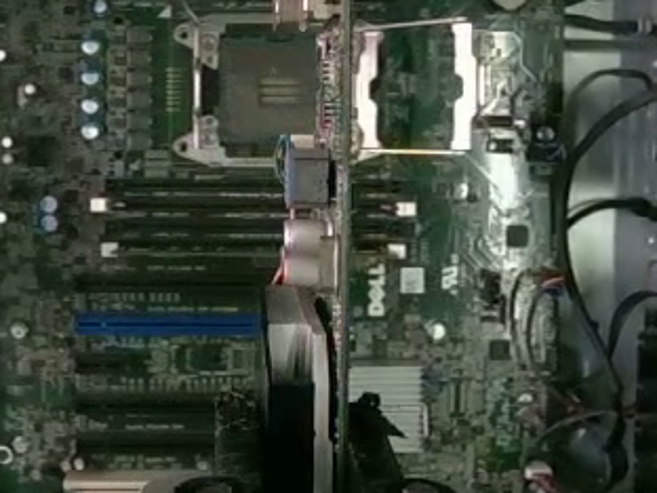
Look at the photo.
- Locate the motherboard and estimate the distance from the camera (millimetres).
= (137, 83), 397 mm
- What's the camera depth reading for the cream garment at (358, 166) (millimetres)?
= Can't see any cream garment
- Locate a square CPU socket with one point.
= (226, 83)
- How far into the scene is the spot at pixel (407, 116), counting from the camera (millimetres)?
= 414
